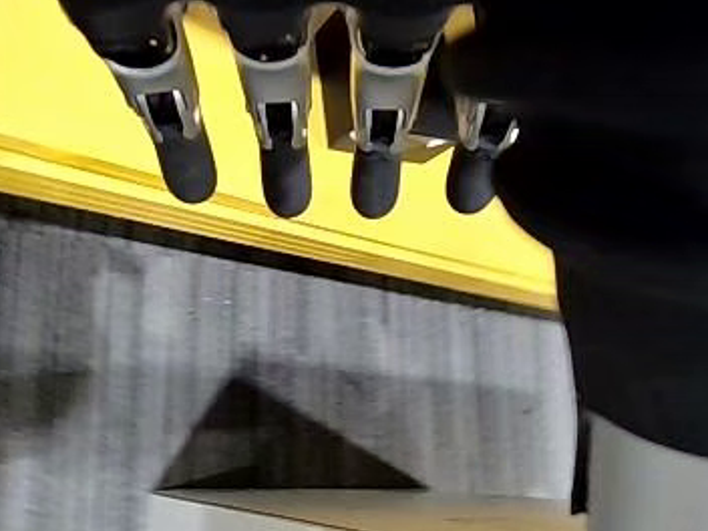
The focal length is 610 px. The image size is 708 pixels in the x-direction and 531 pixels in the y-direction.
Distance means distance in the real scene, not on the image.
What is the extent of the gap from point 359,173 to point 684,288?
126 mm

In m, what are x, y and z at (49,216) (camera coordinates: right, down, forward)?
(-0.279, -0.042, 0.572)

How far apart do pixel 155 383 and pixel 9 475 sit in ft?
0.470

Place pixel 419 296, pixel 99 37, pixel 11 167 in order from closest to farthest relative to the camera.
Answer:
1. pixel 99 37
2. pixel 11 167
3. pixel 419 296

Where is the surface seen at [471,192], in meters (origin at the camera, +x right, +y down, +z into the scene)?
(0.030, -0.018, 0.155)

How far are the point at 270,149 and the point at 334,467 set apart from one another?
0.536 metres

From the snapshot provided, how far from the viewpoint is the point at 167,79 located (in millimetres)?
132

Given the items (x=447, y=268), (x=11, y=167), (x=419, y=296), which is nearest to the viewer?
(x=11, y=167)

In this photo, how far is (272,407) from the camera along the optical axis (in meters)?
0.625

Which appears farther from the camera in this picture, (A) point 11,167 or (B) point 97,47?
(A) point 11,167

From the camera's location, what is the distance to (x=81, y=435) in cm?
53.0

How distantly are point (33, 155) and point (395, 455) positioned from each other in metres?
0.476

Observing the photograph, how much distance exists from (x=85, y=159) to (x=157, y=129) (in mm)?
295

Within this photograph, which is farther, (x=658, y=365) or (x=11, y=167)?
(x=11, y=167)

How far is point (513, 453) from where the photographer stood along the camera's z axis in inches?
30.52

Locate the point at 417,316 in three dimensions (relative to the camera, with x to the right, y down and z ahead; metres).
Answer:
(0.080, 0.066, 0.756)

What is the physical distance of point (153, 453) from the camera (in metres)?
0.555

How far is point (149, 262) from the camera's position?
605 mm

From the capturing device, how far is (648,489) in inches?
2.32

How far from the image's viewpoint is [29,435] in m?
0.511

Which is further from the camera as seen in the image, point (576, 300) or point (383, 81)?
point (383, 81)

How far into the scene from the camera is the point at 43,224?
1.861 feet

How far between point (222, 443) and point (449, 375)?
1.011 ft
